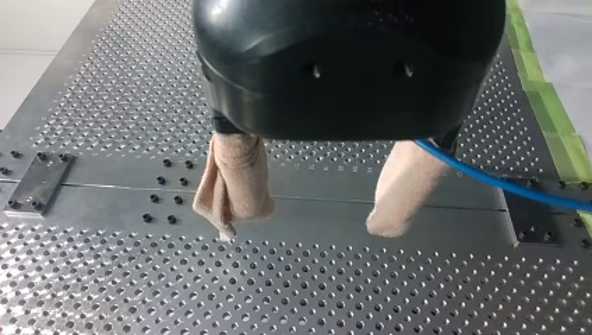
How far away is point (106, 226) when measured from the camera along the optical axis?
1.696ft

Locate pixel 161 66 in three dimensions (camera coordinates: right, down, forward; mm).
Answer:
(-235, -193, 717)

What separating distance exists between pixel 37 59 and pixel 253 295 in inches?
72.13

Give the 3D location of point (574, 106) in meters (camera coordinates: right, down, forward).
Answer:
(0.425, -0.115, 0.661)

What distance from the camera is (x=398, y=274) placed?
0.480 metres

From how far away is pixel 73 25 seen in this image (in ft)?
5.607

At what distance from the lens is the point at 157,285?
469 mm

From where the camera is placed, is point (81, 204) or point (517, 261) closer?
point (517, 261)

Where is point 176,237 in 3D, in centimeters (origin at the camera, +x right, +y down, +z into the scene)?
(-14.8, 6.8, 50.7)

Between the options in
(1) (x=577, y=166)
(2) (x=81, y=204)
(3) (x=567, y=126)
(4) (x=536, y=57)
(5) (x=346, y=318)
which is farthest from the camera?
(4) (x=536, y=57)

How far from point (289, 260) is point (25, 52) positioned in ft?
6.179

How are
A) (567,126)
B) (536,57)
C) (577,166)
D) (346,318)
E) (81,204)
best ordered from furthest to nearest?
(536,57) > (567,126) > (577,166) > (81,204) > (346,318)

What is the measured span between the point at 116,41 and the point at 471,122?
61.8 cm

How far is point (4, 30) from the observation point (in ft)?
5.672

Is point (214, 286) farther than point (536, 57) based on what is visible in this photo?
No

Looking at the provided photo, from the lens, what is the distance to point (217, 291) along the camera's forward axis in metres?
0.465

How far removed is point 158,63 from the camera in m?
0.722

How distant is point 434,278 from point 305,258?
147mm

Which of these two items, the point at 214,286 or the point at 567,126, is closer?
the point at 214,286

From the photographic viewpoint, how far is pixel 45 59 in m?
1.803

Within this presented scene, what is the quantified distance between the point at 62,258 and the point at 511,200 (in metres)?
0.548

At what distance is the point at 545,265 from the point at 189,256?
41.0cm

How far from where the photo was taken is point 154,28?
0.787 metres
